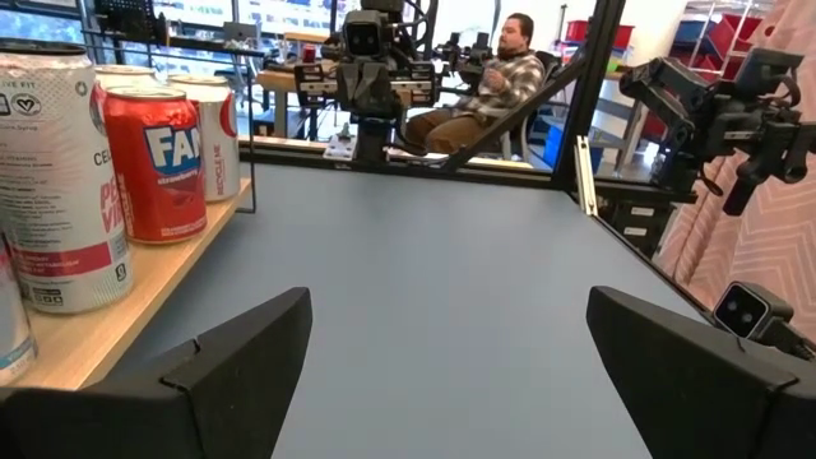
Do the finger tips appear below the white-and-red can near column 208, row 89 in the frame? Yes
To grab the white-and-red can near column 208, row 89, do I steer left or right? Left
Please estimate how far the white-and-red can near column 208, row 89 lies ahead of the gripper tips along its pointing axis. 342 mm
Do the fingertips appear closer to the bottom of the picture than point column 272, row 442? No
